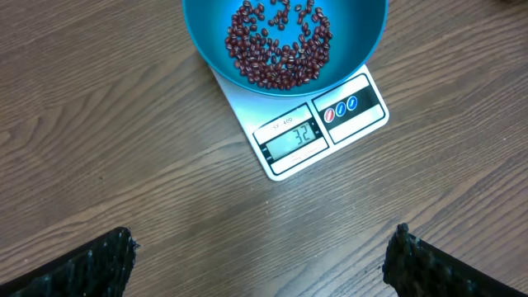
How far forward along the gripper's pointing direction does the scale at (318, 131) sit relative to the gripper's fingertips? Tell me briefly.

Roughly 200 mm ahead of the tips.

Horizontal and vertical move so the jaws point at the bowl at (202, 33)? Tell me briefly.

56 mm left and 60 mm up.

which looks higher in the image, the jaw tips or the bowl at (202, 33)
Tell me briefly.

In the image, the bowl at (202, 33) appears higher than the jaw tips.

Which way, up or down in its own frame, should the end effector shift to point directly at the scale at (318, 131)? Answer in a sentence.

You'd move down.

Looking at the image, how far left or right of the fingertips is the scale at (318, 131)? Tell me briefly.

Roughly 58 mm right.

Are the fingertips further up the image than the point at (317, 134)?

No.

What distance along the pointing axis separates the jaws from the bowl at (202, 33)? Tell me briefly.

189 mm or so.

